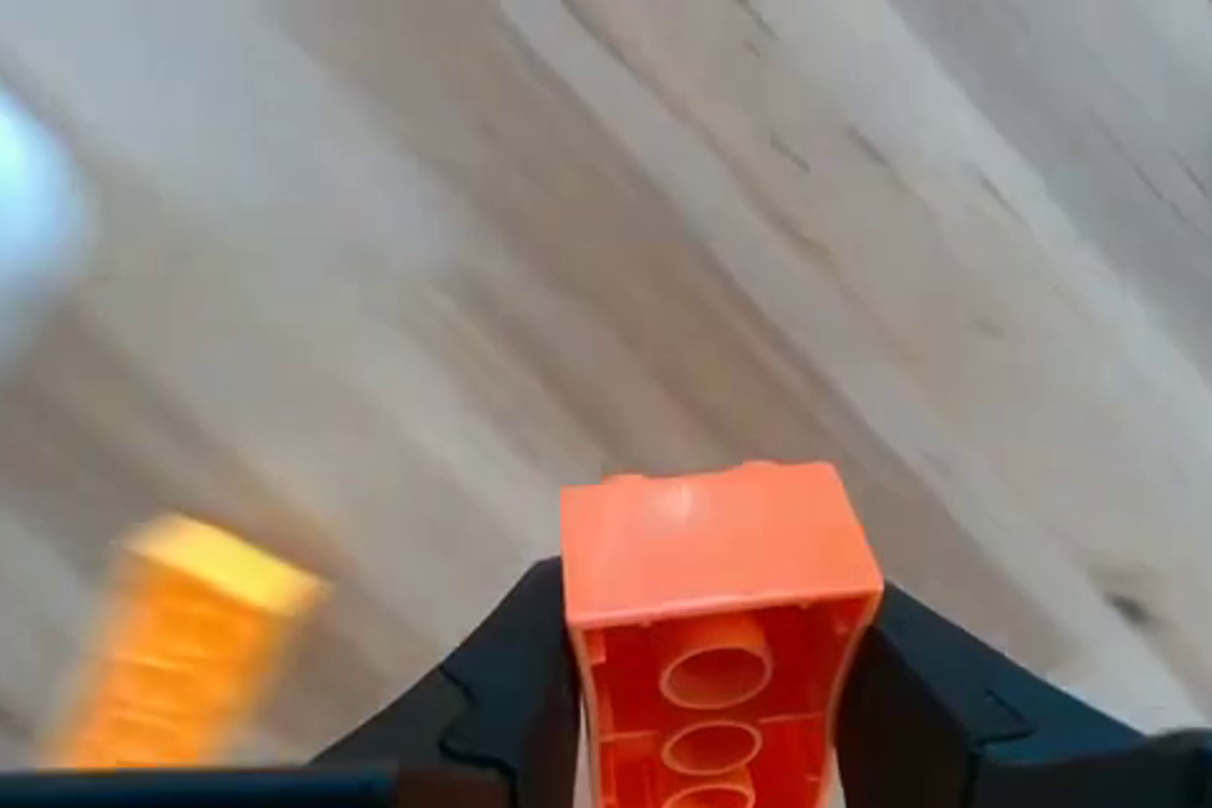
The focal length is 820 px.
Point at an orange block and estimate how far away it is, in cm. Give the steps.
Position in the image: (720, 576)
Edge pixels: (580, 680), (851, 650)
Size in the image = sqrt((851 - 580)^2 + (680 - 650)^2) = 273 px
Physical size ≈ 2.9 cm
Distance from the camera = focal length * physical size / size in the image = 820 * 2.9 / 273 = 8.7 cm
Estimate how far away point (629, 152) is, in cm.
17.1
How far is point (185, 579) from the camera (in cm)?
17.6
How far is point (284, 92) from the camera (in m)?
0.170
